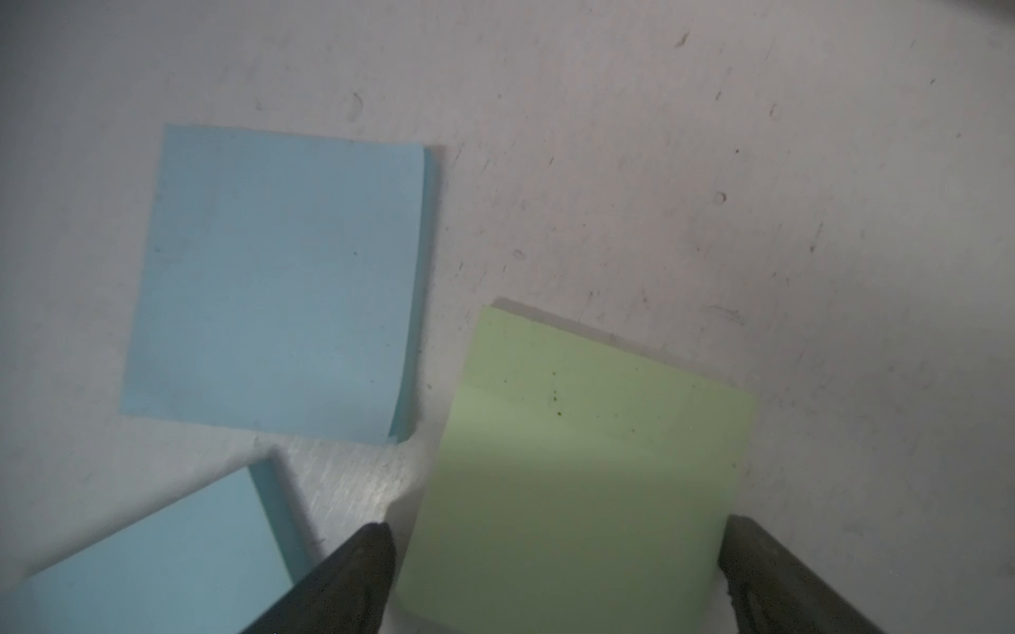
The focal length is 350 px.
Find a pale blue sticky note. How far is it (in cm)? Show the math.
Position in the image: (276, 335)
Opposite edges: (263, 429), (297, 135)
Size in the image = sqrt((297 - 263)^2 + (429 - 135)^2) = 296 px
Actual size: about 7.9 cm
Depth = focal length * actual size / size in the image = 350 * 7.9 / 296 = 9.3 cm
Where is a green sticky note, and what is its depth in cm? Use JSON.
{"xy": [583, 487], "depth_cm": 9.6}
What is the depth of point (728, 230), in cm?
10.3
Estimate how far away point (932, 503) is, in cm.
9.8
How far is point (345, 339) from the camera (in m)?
0.100
